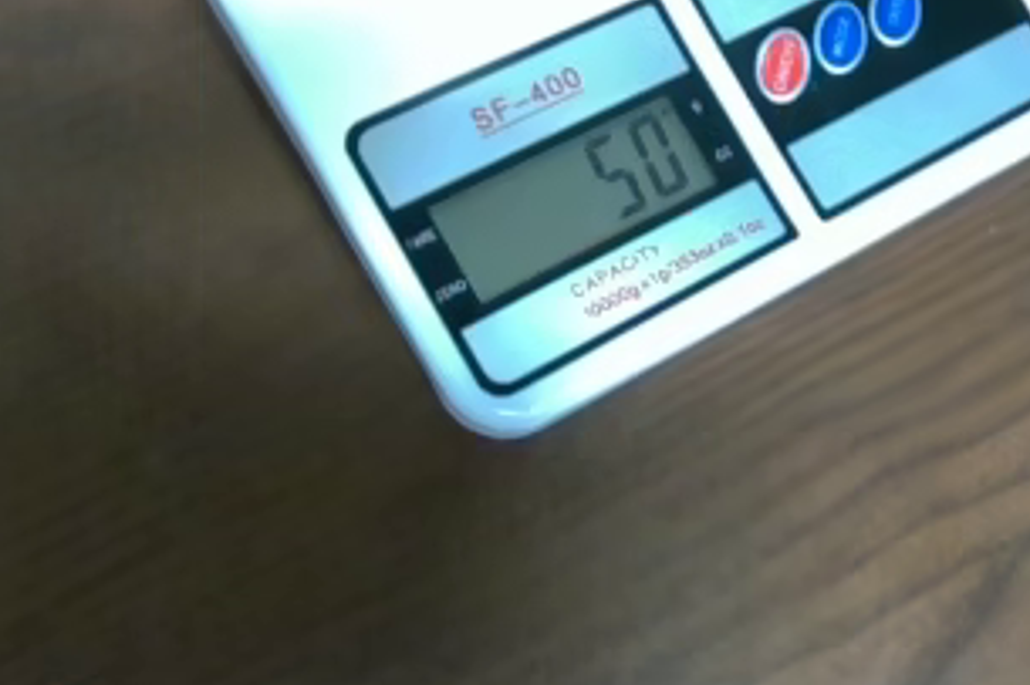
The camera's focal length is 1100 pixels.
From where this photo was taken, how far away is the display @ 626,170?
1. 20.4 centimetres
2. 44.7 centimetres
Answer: 1
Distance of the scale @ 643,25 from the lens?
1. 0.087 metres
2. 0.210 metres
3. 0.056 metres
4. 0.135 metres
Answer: 2
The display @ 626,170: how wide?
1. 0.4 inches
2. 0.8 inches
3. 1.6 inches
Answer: 2
